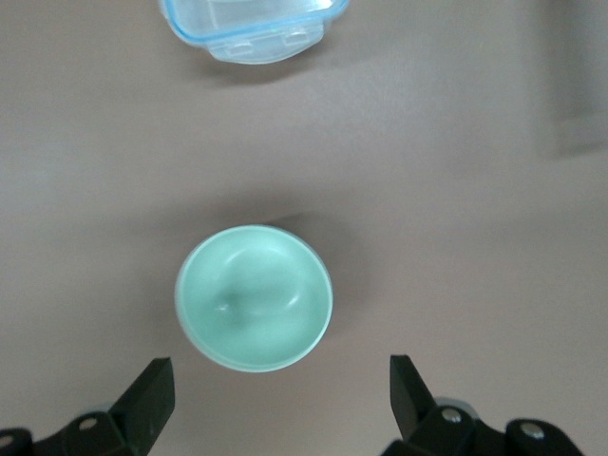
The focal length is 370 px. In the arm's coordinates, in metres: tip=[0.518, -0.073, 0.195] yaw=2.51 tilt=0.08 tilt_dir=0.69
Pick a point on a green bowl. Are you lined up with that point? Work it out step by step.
Green bowl: pixel (254, 298)
Where the gripper would land: (296, 256)
Offset right in the picture ≈ -0.042 m
Offset up in the picture ≈ -0.044 m
Picture right, in the arm's axes = (cos(yaw), sin(yaw)) = (cos(2.51), sin(2.51)) = (-0.807, 0.590)
Picture up, in the arm's axes = (-sin(yaw), cos(yaw)) = (-0.590, -0.807)
Move = offset right × picture right + offset up × picture up = -0.042 × (-0.807, 0.590) + (-0.044) × (-0.590, -0.807) = (0.060, 0.011) m
Target = tip + move = (0.518, -0.073) + (0.060, 0.011) = (0.578, -0.062) m
Distance to move = √(0.060² + 0.011²) = 0.061 m
Lined up (within 0.02 m)? 0.061 ≥ 0.02, so no
